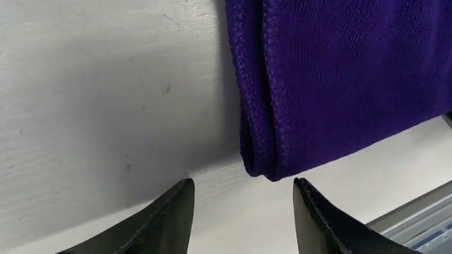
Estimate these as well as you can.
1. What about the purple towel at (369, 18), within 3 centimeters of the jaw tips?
no
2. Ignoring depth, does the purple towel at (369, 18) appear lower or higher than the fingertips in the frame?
higher
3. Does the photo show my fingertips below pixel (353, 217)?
no
